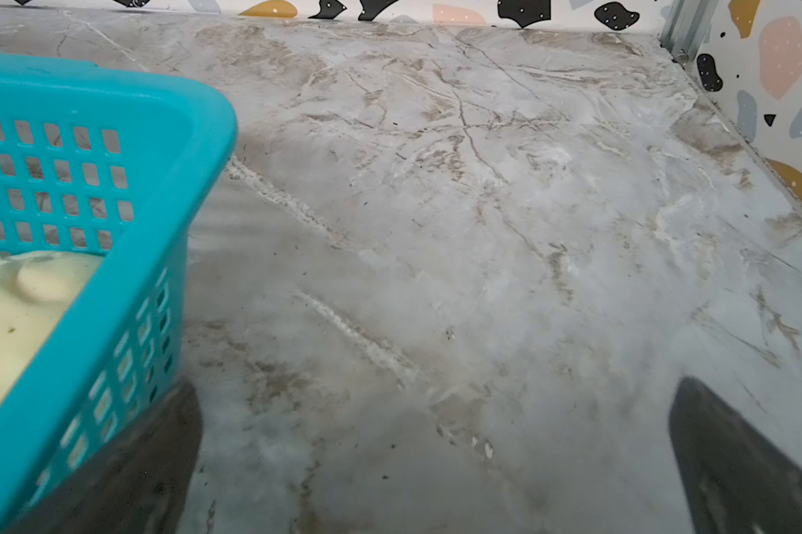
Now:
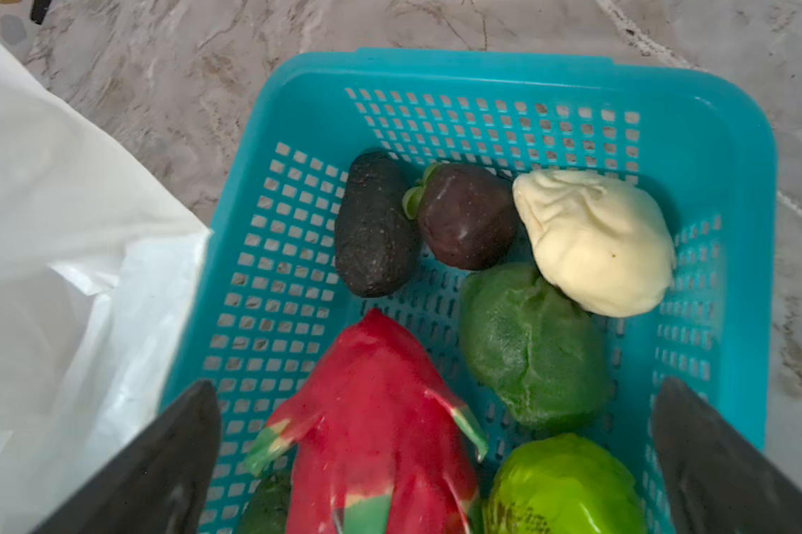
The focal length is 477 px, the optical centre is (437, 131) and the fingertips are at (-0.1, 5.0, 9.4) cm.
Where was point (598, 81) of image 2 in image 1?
[69, 78]
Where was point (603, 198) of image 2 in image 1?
[48, 262]
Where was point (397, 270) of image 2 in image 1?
out of view
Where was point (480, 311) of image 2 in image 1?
out of view
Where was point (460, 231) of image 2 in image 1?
out of view
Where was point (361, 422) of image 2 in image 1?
out of view
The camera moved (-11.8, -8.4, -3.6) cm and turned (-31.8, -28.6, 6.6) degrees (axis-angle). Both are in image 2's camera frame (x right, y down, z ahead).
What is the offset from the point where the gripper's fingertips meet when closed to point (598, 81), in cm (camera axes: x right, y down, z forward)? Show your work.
Same point in image 1: (69, 78)
Lens distortion: small
Without the rotation = (69, 78) rotated by (31.8, 28.6, -6.6) degrees = (311, -161)
Disparity in x = 311 - 598 = -287 px
Pixels from centre = 311 - 437 = -126 px
Depth = (focal length * move right - pixels from centre * move ahead) / disparity = (477 * (-11.8) - (-126) * (-3.6)) / (-287) = (-5628.6 - 453.6) / (-287) = -6082.2 / (-287) = 21.2 cm
Right of the camera = (x - centre x) * depth / focal length = (598 - 437) * 21.2 / 477 = 7.2 cm
Down from the camera = (y - centre y) * depth / focal length = (81 - 131) * 21.2 / 477 = -2.2 cm
Offset = (right, down, depth) - fingertips = (7.2, -2.2, 21.2) - (-0.1, 5.0, 9.4) = (7.3, -7.2, 11.8) cm
Between the fingers? no
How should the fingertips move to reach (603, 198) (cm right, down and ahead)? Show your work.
Same point in image 1: (48, 262)
Lens distortion: small
Without the rotation = (48, 262) rotated by (31.8, 28.6, -6.6) degrees = (351, 9)
Disparity in x = 351 - 603 = -252 px
Pixels from centre = 351 - 437 = -86 px
Depth = (focal length * move right - pixels from centre * move ahead) / disparity = (477 * (-11.8) - (-86) * (-3.6)) / (-252) = (-5628.6 - 309.6) / (-252) = -5938.2 / (-252) = 23.6 cm
Right of the camera ≈ 8.2 cm
Down from the camera ≈ 3.1 cm
Offset = (right, down, depth) - fingertips = (8.2, 3.1, 23.6) - (-0.1, 5.0, 9.4) = (8.3, -1.9, 14.2) cm
Between the fingers? no
